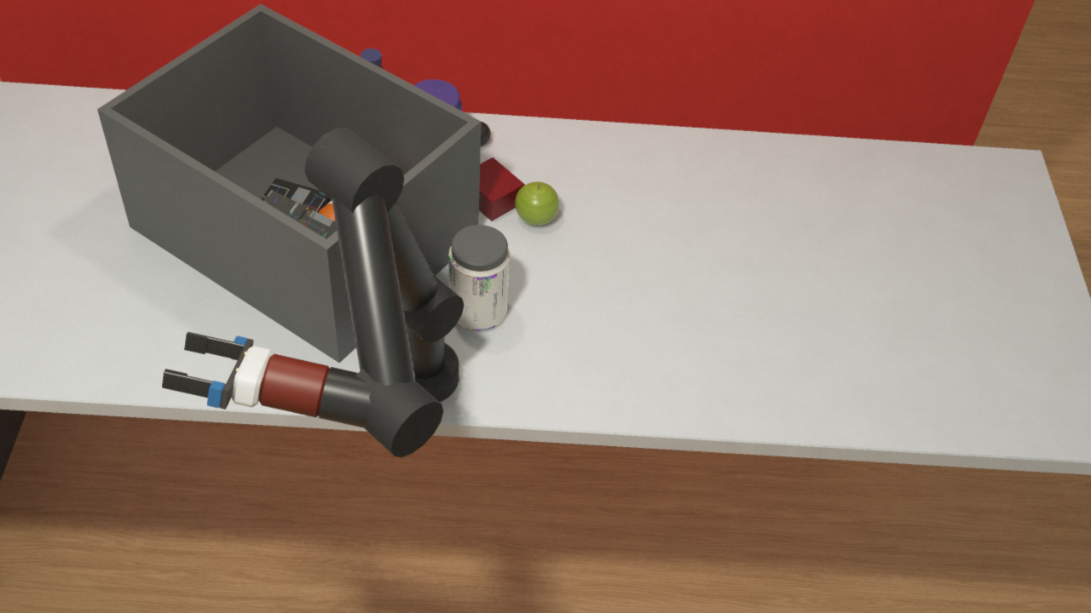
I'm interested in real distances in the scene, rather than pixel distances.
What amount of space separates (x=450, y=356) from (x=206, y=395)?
1.524 ft

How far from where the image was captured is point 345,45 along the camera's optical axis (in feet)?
7.338

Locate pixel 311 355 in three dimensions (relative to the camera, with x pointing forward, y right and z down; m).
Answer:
(1.666, -0.311, 0.065)

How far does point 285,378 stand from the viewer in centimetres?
123.4

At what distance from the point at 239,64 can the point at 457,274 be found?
18.93 inches

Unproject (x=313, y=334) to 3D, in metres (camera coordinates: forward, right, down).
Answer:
(1.654, -0.307, 0.037)

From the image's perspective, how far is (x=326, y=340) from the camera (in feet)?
5.394

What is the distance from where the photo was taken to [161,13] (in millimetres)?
2197

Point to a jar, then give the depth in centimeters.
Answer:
(480,275), 162.1 centimeters

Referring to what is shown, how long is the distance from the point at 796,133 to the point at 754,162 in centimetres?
42.7

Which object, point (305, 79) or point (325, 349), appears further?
point (305, 79)

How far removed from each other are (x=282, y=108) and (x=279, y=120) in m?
0.030

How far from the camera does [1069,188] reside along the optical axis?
3.105m

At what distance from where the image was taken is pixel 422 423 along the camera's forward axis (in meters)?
1.252

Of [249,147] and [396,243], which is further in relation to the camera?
[249,147]

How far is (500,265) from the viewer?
1.631m

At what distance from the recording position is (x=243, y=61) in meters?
1.811

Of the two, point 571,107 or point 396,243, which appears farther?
point 571,107
